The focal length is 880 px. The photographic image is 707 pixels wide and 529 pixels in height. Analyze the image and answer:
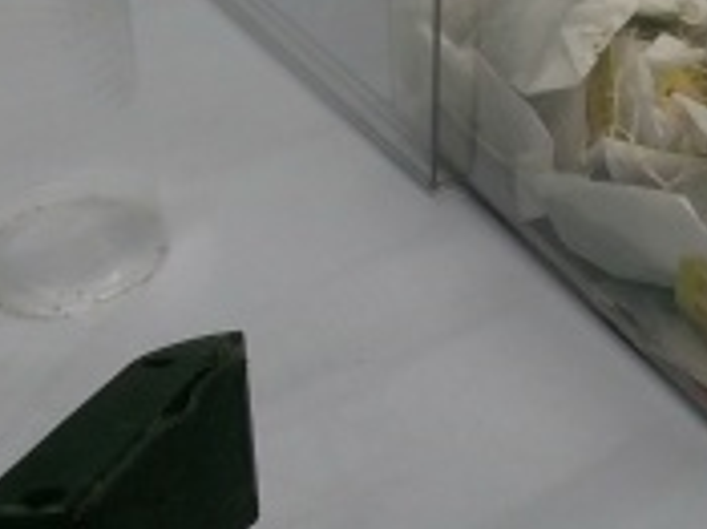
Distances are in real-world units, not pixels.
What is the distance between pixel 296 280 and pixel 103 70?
0.07 metres

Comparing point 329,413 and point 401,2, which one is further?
point 401,2

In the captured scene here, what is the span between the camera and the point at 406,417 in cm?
21.0

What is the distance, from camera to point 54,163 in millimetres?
204

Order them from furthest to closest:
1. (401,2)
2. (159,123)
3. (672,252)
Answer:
1. (159,123)
2. (401,2)
3. (672,252)

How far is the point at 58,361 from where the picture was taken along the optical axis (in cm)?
22.7

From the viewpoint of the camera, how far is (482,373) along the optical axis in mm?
217

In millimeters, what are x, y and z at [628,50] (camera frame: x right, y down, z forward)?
(66, -51, 207)

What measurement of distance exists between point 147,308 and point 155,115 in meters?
0.09

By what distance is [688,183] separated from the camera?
0.19 metres

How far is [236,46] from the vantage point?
32.7 cm

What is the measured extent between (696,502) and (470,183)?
119mm

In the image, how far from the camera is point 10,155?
7.82 inches

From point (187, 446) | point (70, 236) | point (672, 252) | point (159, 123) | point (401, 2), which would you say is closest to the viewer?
point (187, 446)

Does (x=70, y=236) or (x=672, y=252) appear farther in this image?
(x=70, y=236)

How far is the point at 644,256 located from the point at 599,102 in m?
0.04

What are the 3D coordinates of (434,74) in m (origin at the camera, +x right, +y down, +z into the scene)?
(0.023, -0.051, 0.241)

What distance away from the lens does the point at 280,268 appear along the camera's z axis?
24.7 cm

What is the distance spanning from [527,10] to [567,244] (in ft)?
0.20

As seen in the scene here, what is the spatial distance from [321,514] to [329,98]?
153 mm

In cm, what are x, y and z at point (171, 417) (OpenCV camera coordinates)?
(-1.6, 1.4, 8.4)

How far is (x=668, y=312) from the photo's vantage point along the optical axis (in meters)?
0.20
